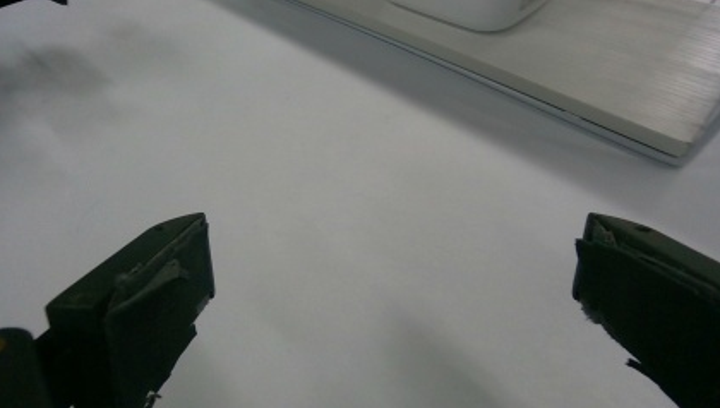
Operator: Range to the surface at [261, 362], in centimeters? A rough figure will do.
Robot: Maybe 15 cm.
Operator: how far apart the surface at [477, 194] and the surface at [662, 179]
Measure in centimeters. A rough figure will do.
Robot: My estimate is 9 cm.
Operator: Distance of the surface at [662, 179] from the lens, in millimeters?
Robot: 191 mm or so.
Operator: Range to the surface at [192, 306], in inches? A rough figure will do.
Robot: That's 3 in.
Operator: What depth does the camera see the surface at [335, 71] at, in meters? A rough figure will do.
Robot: It's about 0.27 m away.
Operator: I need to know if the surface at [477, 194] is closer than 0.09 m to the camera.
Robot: no
